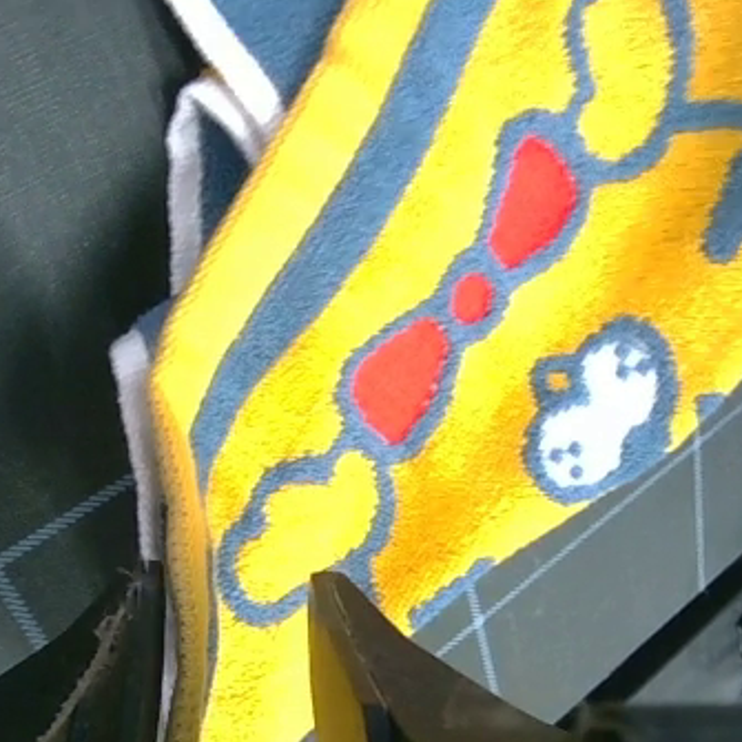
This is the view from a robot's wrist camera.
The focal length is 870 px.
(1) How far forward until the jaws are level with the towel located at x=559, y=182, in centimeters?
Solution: 7.8
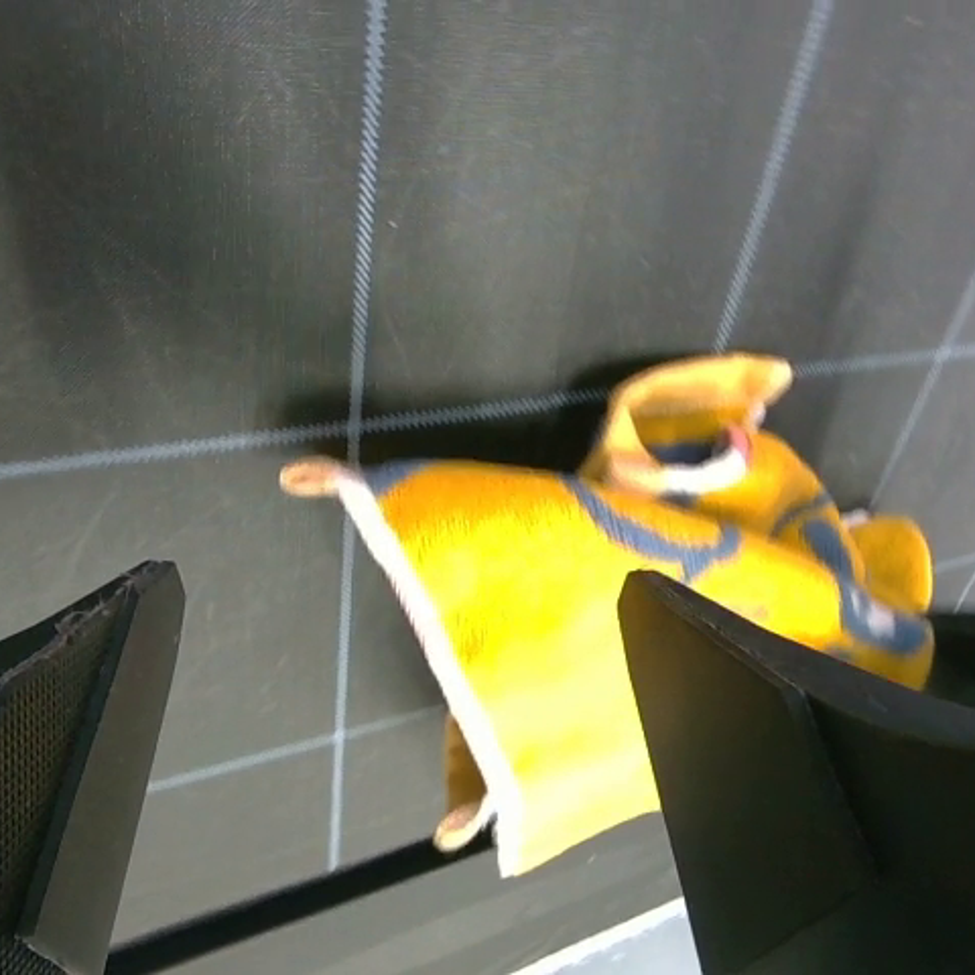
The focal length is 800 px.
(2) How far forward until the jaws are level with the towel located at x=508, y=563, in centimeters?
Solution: 2.1
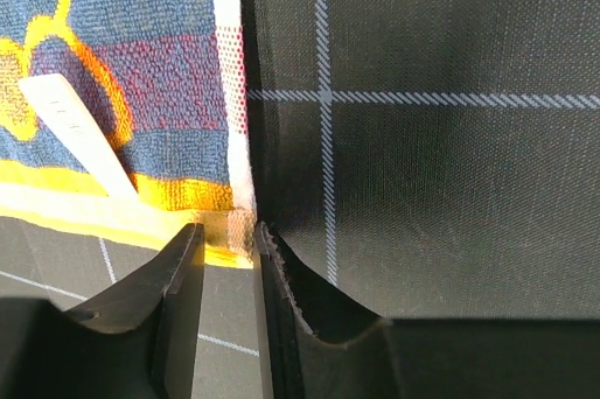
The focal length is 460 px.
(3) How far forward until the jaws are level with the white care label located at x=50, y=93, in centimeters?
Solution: 3.3
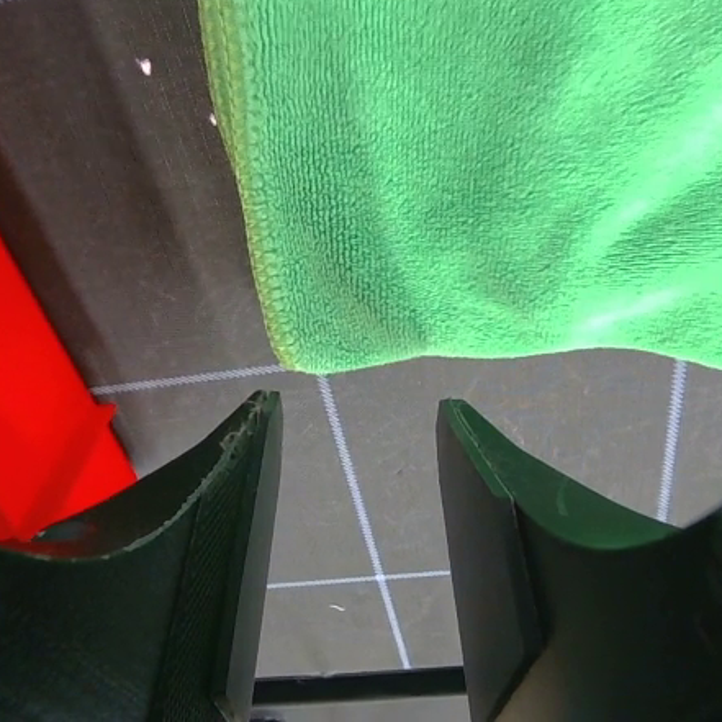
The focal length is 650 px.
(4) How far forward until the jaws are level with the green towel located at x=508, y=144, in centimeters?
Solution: 3.4
